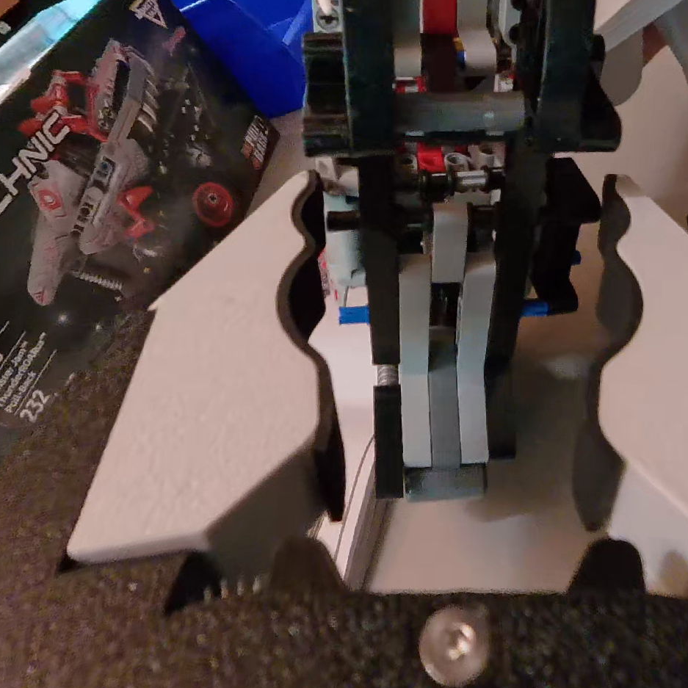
Depth reading at pixel (x=142, y=159)?
(a) 13.3 in
(b) 28.4 in
(c) 129.0 in
(d) 60.5 in
-> (a) 13.3 in
What's the z-distance of pixel (x=163, y=237) from the camera?
(a) 2.7 in
(b) 8.0 in
(c) 4.7 in
(d) 13.6 in
-> (d) 13.6 in
Looking at this photo, what's the depth of pixel (x=417, y=576)?
(a) 4.7 in
(b) 14.4 in
(c) 8.2 in
-> (c) 8.2 in
